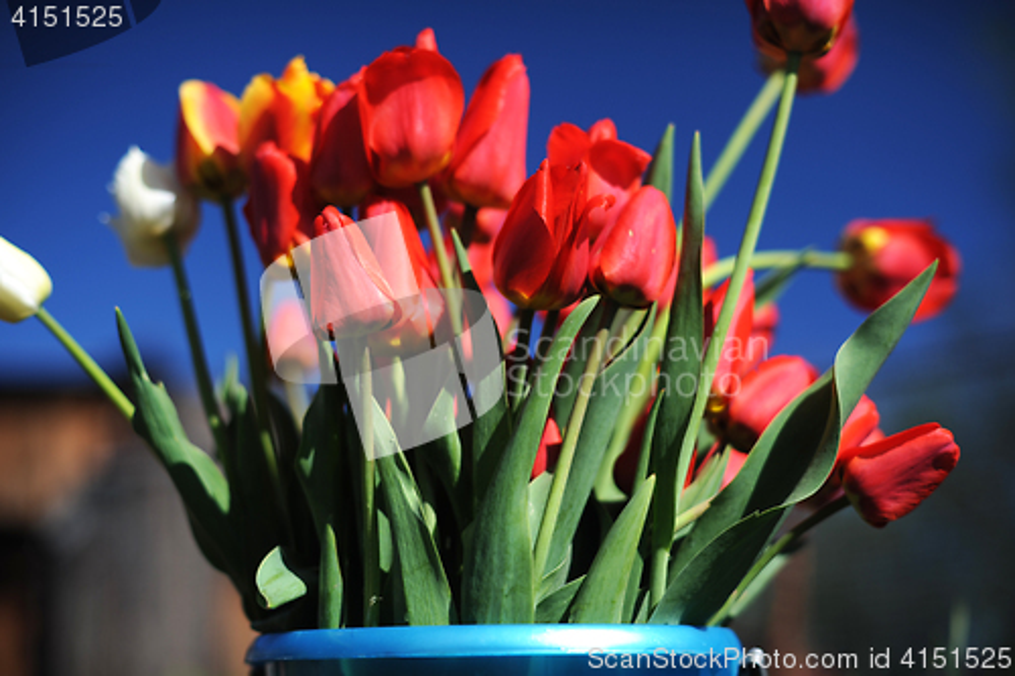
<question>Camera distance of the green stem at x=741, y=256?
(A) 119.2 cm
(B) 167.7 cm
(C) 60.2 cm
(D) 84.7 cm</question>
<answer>C</answer>
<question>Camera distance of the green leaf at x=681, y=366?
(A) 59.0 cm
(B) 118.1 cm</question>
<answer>A</answer>
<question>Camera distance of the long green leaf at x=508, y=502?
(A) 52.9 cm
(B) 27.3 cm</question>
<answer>A</answer>
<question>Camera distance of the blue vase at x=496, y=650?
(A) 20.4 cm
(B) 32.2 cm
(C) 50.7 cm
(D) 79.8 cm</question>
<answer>C</answer>
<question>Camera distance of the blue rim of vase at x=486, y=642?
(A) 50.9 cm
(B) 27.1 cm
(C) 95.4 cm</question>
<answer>A</answer>
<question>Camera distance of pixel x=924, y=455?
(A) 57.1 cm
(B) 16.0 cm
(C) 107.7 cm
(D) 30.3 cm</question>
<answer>A</answer>
